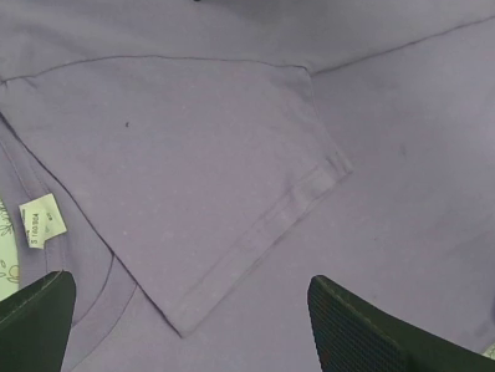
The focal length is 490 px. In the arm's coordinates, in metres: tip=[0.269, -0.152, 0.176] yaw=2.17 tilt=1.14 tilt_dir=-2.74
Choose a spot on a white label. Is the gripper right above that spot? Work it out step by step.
White label: pixel (42, 219)
Spot straight below the gripper: (81, 307)
Gap right in the image ~ -0.026 m
Gap up in the image ~ 0.050 m
Image right, in the arm's axes = (cos(yaw), sin(yaw)) = (cos(2.17), sin(2.17)) = (-0.564, 0.826)
Image up, in the arm's axes = (-sin(yaw), cos(yaw)) = (-0.826, -0.564)
Move = gap right * image right + gap up * image up = -0.026 * (-0.564, 0.826) + 0.050 * (-0.826, -0.564) = (-0.027, -0.050) m
New position = tip + move = (0.269, -0.152) + (-0.027, -0.050) = (0.242, -0.202) m
Distance to move = sqrt((-0.027)**2 + (-0.050)**2) = 0.057 m
Lined up (within 0.02 m)? 0.057 >= 0.02, so no
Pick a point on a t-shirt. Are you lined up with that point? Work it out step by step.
T-shirt: pixel (373, 121)
Spot straight below the gripper: (81, 307)
Gap right in the image ~ 0.234 m
Gap up in the image ~ 0.161 m
Image right, in the arm's axes = (cos(yaw), sin(yaw)) = (cos(2.17), sin(2.17)) = (-0.564, 0.826)
Image up, in the arm's axes = (-sin(yaw), cos(yaw)) = (-0.826, -0.564)
Move = gap right * image right + gap up * image up = 0.234 * (-0.564, 0.826) + 0.161 * (-0.826, -0.564) = (-0.265, 0.102) m
New position = tip + move = (0.269, -0.152) + (-0.265, 0.102) = (0.004, -0.050) m
Distance to move = sqrt((-0.265)**2 + 0.102**2) = 0.284 m
Lined up (within 0.02 m)? 0.284 >= 0.02, so no
